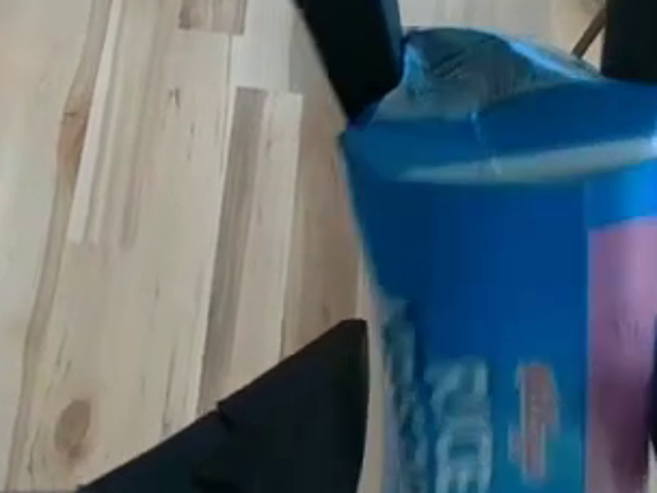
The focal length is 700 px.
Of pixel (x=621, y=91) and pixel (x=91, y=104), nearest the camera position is pixel (x=621, y=91).
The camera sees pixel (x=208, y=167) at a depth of 467 mm.
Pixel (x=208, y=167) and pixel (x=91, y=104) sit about 85 mm from each other.
